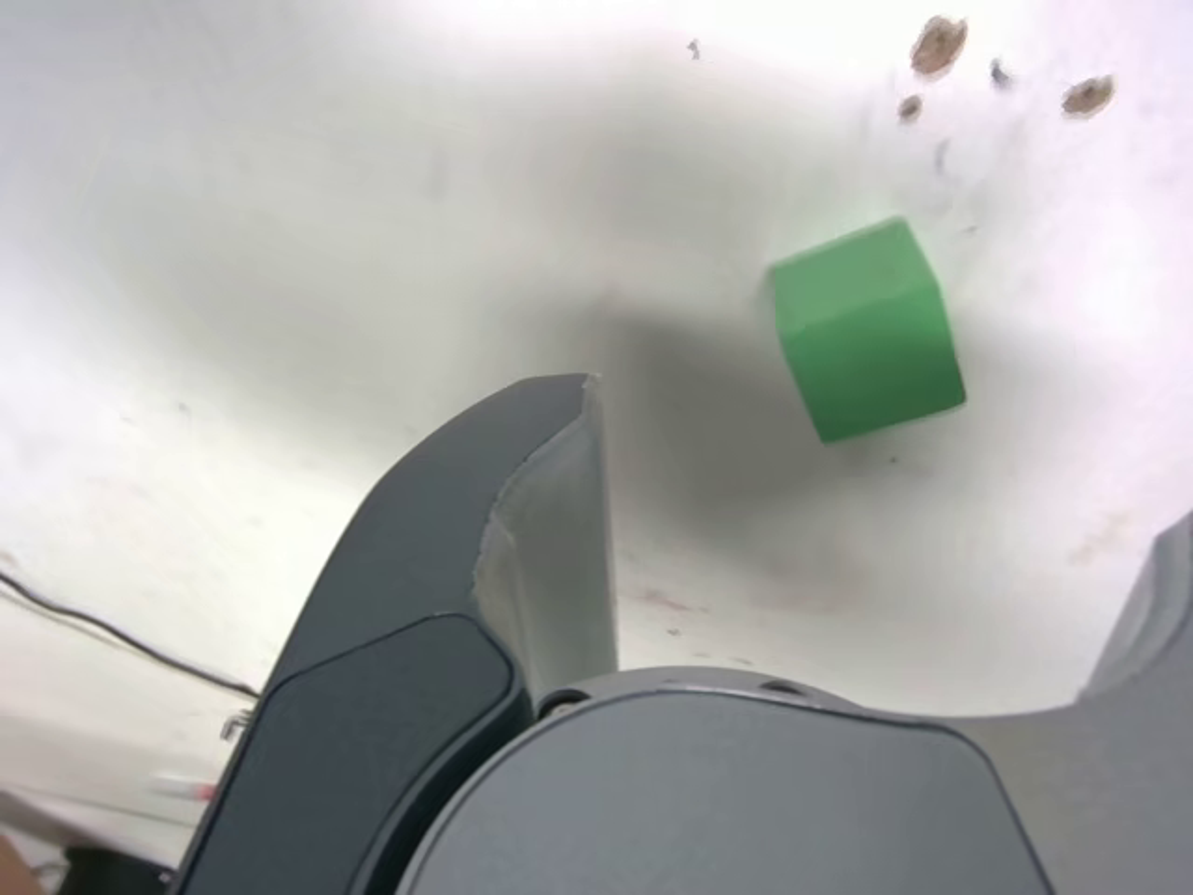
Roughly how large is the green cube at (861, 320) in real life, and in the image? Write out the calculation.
Real size ~ 5.3 cm
Opposite edges: (835, 240), (895, 422)
Size in pixels = sqrt((895 - 835)**2 + (422 - 240)**2) = 192 px
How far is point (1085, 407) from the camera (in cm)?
23.0
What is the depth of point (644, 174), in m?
0.202
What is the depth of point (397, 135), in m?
0.204
